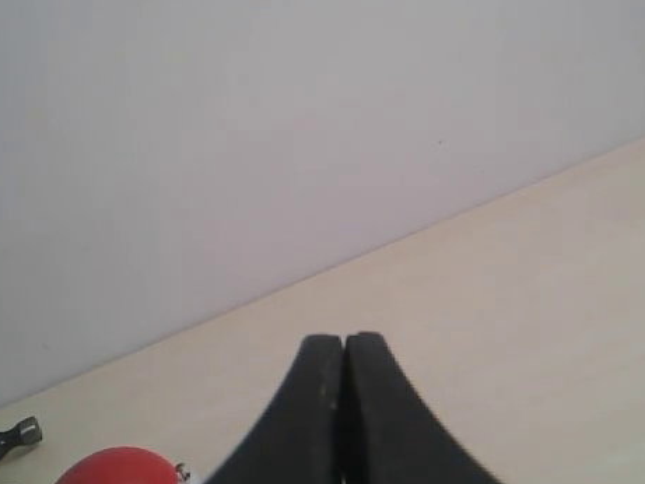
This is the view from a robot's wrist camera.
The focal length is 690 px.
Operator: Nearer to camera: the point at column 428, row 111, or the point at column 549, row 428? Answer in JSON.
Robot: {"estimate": "point at column 549, row 428"}
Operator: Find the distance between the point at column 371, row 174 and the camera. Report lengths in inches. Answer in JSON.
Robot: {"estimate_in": 27.1}
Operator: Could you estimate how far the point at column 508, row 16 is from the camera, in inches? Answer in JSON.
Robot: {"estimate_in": 25.0}
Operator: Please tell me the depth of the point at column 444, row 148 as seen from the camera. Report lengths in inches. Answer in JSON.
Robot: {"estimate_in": 26.9}
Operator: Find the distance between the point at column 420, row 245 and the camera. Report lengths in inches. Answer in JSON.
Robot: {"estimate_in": 27.1}
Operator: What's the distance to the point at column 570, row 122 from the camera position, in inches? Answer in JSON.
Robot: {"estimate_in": 26.8}
